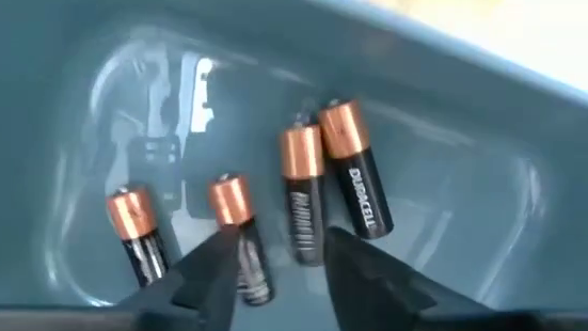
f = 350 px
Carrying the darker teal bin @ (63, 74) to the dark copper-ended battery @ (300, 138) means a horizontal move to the right in the frame.
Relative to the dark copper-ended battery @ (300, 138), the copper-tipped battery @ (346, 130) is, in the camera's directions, 1.4 cm to the right, 0.2 cm up and 0.0 cm forward.
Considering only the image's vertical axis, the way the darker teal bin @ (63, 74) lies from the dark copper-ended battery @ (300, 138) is up.
